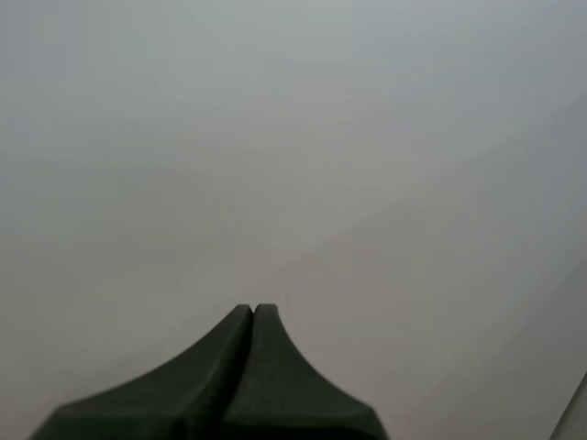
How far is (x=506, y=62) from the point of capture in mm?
288

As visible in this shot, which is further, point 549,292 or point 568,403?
point 568,403

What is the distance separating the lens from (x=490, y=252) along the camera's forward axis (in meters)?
0.36

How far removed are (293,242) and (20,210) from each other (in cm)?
24.9

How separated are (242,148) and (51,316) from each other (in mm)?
266

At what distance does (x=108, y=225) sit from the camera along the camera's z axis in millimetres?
328

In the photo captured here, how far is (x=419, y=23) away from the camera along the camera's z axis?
0.27 m

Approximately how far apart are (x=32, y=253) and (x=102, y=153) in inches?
4.97

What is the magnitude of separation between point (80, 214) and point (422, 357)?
1.286ft

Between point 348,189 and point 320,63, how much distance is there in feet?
0.36

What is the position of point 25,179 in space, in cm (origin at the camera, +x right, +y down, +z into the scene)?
(-23.6, -3.9, 30.7)

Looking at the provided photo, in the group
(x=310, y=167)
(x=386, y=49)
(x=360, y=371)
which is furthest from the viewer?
(x=360, y=371)

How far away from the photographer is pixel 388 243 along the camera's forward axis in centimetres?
35.1

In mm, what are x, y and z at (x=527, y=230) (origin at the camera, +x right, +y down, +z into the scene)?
(231, 7, 351)

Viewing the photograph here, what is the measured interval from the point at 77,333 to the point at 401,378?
14.45 inches

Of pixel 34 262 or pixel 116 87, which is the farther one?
pixel 34 262

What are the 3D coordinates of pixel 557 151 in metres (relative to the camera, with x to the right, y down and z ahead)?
(0.237, -0.065, 0.318)

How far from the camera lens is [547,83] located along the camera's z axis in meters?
0.29

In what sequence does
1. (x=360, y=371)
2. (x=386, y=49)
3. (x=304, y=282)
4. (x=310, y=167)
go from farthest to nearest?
(x=360, y=371)
(x=304, y=282)
(x=310, y=167)
(x=386, y=49)

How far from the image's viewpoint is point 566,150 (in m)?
0.32

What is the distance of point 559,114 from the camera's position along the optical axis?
305 millimetres

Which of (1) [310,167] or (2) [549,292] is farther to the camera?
(2) [549,292]

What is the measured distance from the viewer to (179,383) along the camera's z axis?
2.40 inches
